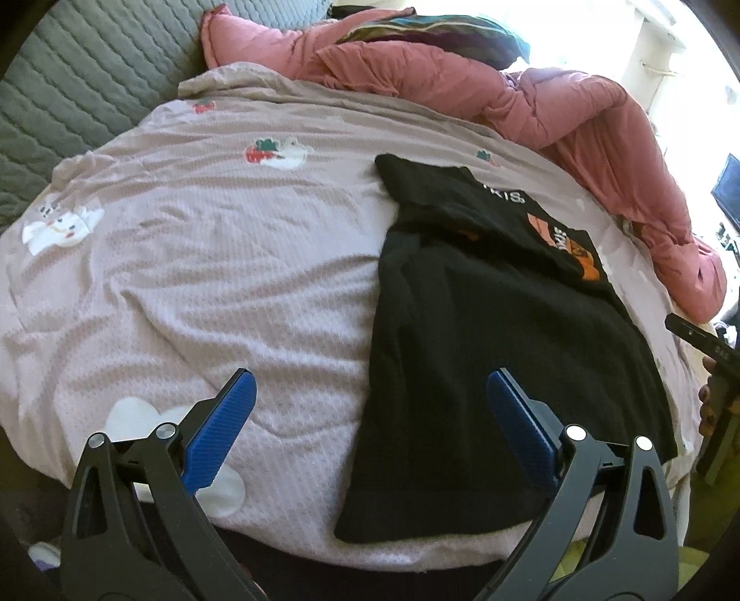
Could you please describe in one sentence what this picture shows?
A black garment with white and orange printing is laid out on a pale patterned bed, with bunched-up pink bedding behind it and a two-jawed gripper with blue pads in front.
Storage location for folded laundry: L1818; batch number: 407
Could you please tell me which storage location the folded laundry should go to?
The folded laundry should go to storage location L1818.
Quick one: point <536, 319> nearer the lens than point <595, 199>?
yes
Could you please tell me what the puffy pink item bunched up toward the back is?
A comforter or duvet
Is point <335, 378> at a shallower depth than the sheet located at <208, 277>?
yes
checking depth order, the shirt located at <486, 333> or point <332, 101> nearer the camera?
the shirt located at <486, 333>
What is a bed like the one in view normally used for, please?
Sleeping or resting
